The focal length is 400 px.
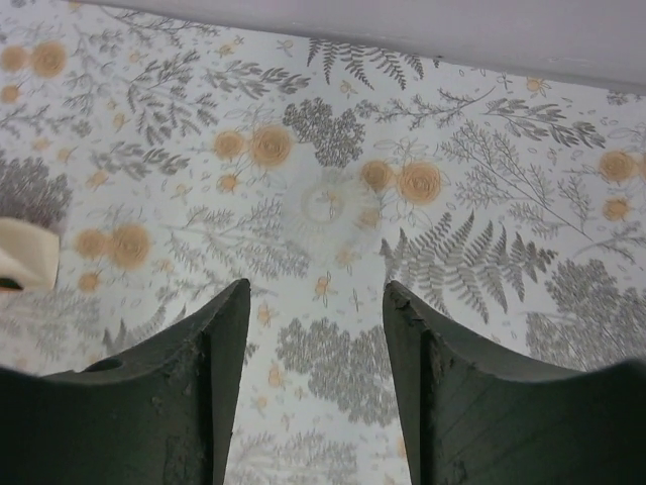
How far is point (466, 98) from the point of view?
369 mm

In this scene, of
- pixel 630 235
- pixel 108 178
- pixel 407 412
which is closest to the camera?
pixel 407 412

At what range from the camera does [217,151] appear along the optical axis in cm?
39.0

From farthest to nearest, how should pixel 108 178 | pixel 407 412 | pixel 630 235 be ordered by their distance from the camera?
pixel 108 178 → pixel 630 235 → pixel 407 412

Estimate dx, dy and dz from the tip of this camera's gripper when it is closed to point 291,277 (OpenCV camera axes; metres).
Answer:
(-0.026, 0.014, 0.226)

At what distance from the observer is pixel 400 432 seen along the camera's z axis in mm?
356

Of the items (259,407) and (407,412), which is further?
(259,407)

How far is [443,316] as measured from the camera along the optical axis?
0.350ft

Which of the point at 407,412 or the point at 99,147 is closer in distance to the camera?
the point at 407,412

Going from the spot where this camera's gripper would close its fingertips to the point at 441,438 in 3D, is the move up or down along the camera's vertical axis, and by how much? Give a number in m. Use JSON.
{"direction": "down", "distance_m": 0.023}

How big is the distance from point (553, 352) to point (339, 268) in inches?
8.04

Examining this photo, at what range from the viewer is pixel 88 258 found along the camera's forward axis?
0.397 metres

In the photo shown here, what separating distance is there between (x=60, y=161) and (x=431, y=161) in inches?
14.80

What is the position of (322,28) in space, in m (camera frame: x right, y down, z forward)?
(0.001, -0.210, 0.384)

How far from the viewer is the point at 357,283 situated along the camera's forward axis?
0.368m

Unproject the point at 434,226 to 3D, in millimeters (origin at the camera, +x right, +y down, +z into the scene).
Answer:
(104, -16, 365)

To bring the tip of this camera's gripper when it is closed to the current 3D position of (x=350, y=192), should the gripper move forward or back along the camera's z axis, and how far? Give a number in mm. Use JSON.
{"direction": "forward", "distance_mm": 225}

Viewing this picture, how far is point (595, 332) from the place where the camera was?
34.6cm

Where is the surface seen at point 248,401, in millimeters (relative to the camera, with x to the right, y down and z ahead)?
(-68, 149, 372)

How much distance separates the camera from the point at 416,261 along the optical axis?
36.4 centimetres

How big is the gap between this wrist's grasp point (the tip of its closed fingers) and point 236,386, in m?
0.044

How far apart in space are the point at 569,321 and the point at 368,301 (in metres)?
0.178

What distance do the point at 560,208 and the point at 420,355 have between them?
1.073 ft

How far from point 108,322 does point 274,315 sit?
16.8 centimetres

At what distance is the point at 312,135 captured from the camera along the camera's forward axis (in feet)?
1.251

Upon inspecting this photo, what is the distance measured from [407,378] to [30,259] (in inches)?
15.73

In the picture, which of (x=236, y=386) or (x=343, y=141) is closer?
(x=236, y=386)
